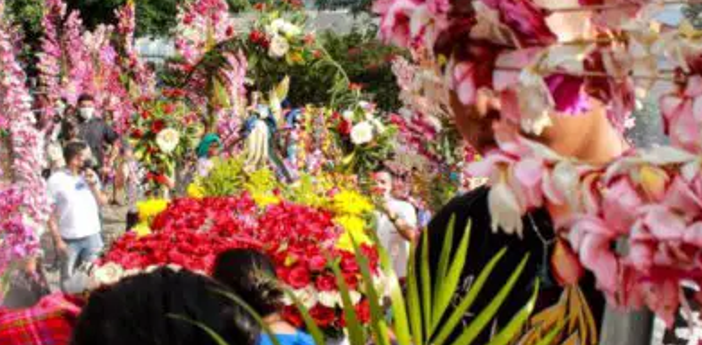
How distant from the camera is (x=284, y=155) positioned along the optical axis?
9.63 metres

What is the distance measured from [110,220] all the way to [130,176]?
6.75 feet

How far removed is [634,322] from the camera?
111 cm

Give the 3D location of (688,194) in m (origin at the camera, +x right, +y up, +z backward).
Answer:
(0.23, -0.01, -0.76)

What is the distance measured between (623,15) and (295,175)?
8.49 metres

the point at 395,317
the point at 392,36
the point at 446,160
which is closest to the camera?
the point at 392,36

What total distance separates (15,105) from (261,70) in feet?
7.31

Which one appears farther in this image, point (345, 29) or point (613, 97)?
point (345, 29)

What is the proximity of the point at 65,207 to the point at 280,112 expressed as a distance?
2042 mm

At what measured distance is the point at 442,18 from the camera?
2.96ft

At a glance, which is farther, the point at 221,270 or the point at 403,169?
the point at 403,169

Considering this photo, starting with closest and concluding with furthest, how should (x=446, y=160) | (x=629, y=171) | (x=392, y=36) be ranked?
(x=629, y=171) < (x=392, y=36) < (x=446, y=160)

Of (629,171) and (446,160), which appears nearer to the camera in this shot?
(629,171)

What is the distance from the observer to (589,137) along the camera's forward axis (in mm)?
1904

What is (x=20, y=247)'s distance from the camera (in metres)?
6.32

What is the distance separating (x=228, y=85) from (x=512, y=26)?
9.20m

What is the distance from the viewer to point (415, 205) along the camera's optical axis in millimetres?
8629

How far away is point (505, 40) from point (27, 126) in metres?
8.08

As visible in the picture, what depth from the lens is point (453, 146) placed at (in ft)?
23.8

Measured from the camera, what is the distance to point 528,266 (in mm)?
1926

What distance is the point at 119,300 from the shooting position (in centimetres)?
171

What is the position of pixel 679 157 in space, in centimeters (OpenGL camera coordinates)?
(23, 1, -78)

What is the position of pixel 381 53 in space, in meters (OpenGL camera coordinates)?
(0.66, 2.62, -23.98)
